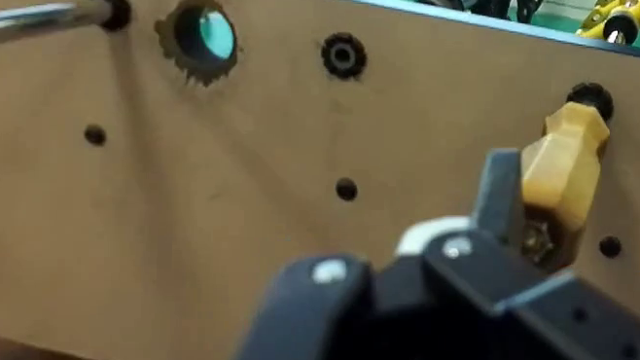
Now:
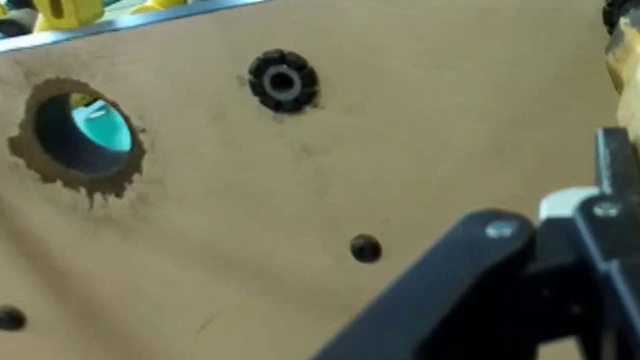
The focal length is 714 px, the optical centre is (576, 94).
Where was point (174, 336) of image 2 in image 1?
[193, 195]
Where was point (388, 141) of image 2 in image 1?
[393, 122]
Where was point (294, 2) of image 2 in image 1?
[372, 8]
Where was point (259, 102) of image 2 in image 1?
[322, 62]
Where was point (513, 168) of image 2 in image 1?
[468, 176]
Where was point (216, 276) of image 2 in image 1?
[240, 166]
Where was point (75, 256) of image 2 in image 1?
[158, 112]
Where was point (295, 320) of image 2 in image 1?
[277, 220]
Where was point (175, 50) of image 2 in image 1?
[286, 7]
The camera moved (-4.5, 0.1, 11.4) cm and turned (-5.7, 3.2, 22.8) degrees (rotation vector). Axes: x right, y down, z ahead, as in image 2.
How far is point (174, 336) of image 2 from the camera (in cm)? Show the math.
In image 1: (193, 195)
Lens distortion: small
Corrected for the turn = (193, 195) rotated by (5.7, -3.2, -22.8) degrees = (206, 276)
Parallax in y = 276 - 336 = -60 px
Pixels from centre = 276 - 94 = 182 px
Depth = (focal length * move down - pixels from centre * move ahead) / parallax = (714 * 0.1 - 182 * 11.4) / (-60) = (71.4 - 2074.8) / (-60) = -2003.4 / (-60) = 33.4 cm
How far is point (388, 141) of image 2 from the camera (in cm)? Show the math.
In image 1: (393, 122)
Lens distortion: small
Corrected for the turn = (393, 122) rotated by (5.7, -3.2, -22.8) degrees = (363, 130)
Parallax in x = 363 - 388 = -25 px
Pixels from centre = 363 - 576 = -213 px
Depth = (focal length * move right - pixels from centre * move ahead) / parallax = (714 * (-4.5) - (-213) * 11.4) / (-25) = (-3213 - (-2428.2)) / (-25) = -784.8 / (-25) = 31.4 cm
